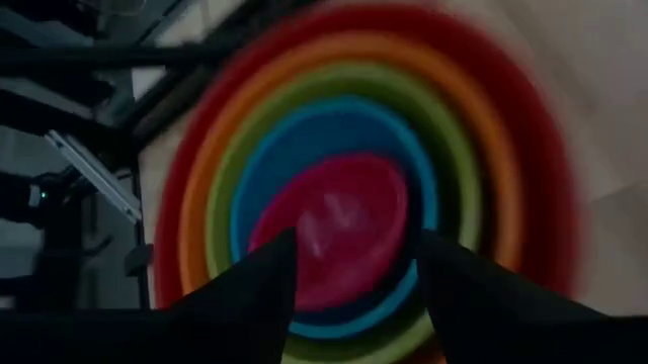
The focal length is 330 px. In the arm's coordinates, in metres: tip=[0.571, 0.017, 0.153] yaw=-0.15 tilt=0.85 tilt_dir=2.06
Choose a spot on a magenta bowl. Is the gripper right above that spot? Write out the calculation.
Magenta bowl: pixel (339, 238)
Spot straight below the gripper: (426, 253)
Offset right in the image ≈ -0.051 m
Offset up in the image ≈ 0.011 m
Image right, in the arm's axes = (cos(yaw), sin(yaw)) = (cos(-0.15), sin(-0.15)) = (0.989, -0.149)
Image up, in the arm's axes = (-sin(yaw), cos(yaw)) = (0.149, 0.989)
Move = offset right × image right + offset up × image up = -0.051 × (0.989, -0.149) + 0.011 × (0.149, 0.989) = (-0.049, 0.018) m
Target = tip + move = (0.571, 0.017) + (-0.049, 0.018) = (0.522, 0.035) m
Distance to move = √((-0.049)² + 0.018²) = 0.052 m
Lined up (within 0.02 m)? 0.052 ≥ 0.02, so no
